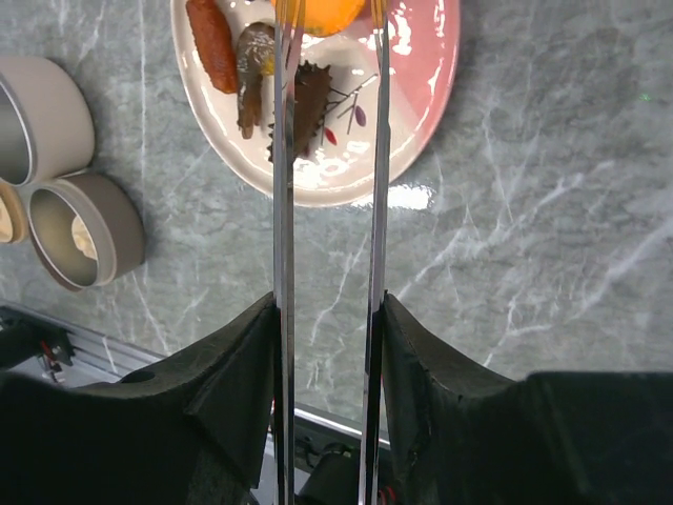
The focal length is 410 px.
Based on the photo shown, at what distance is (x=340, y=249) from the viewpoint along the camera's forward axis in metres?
0.322

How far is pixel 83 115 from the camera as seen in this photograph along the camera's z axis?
390mm

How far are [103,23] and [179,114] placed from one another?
0.102 meters

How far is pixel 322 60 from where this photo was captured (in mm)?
259

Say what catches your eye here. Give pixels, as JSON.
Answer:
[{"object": "orange chunk", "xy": [328, 13]}]

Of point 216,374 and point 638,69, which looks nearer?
point 216,374

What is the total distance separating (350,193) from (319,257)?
73mm

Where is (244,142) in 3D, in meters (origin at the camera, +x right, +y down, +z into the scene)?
(-0.076, -0.082, 0.314)

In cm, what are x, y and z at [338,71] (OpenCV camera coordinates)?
(-0.4, -11.2, 25.7)

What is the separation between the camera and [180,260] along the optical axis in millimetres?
426

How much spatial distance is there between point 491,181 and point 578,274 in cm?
7.6

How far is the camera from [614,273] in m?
0.235

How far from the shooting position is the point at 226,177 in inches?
13.74

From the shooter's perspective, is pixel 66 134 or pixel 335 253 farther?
pixel 66 134

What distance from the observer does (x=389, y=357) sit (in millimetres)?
111

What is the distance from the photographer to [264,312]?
121 millimetres

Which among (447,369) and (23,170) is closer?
(447,369)

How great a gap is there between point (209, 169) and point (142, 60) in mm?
105
